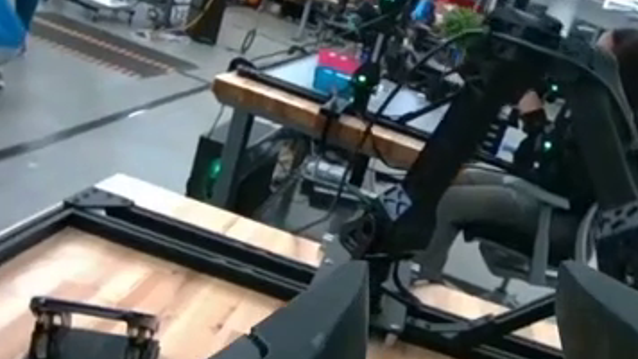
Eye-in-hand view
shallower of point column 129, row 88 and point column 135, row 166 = point column 135, row 166
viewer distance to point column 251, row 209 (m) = 2.31
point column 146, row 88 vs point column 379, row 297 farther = point column 146, row 88
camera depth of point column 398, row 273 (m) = 0.76
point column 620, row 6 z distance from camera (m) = 4.58
